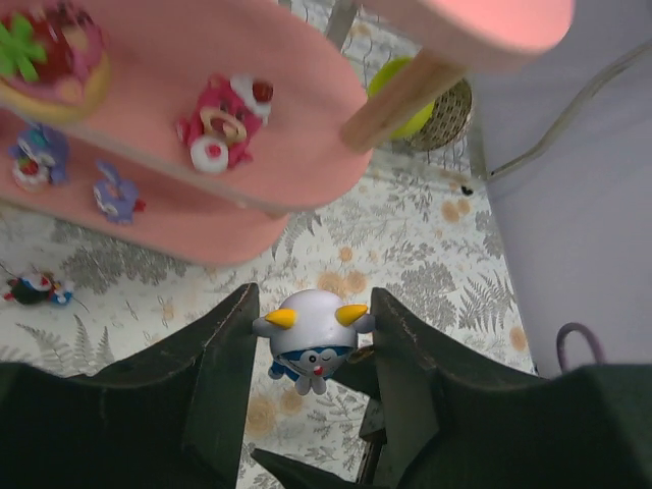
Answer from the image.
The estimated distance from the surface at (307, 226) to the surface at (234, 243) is 4.6in.
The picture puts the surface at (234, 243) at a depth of 16.8in.
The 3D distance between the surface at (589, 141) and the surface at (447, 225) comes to 10.0in.
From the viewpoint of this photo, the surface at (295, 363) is 5.4in away.
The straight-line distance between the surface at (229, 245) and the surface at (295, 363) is 11.9in.
